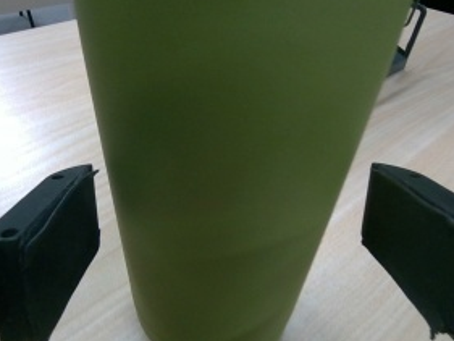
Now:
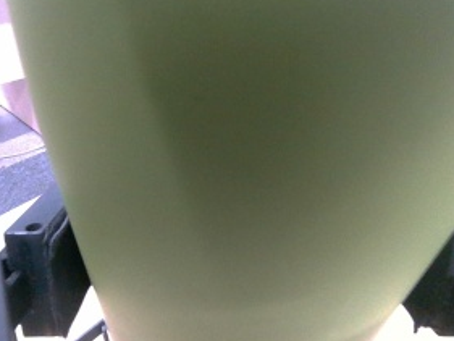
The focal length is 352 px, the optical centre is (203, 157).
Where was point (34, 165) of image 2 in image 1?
hidden
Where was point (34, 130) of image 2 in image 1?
hidden
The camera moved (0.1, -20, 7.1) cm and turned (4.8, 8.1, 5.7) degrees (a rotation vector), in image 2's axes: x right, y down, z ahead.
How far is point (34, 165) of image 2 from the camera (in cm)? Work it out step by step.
Match in image 1: hidden, so can't triangulate
Depth by eye: about 153.2 cm
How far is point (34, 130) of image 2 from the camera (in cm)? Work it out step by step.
Match in image 1: hidden, so can't triangulate
Depth by eye: about 176.1 cm
